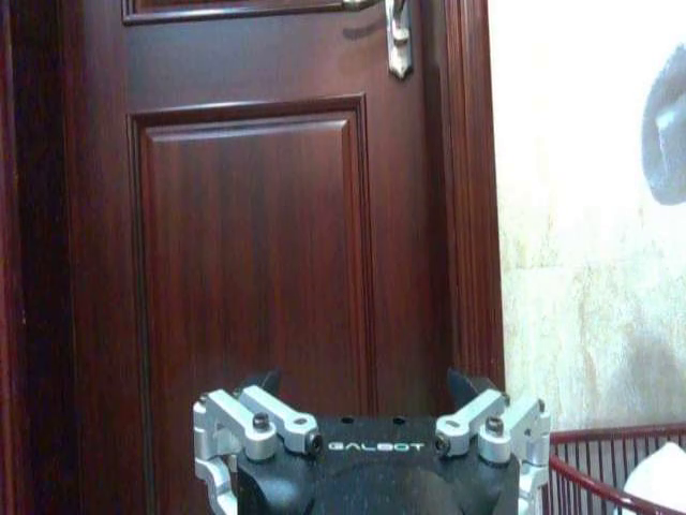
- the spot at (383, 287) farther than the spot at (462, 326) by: 111 mm
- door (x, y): (247, 247)
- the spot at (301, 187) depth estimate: 660 mm
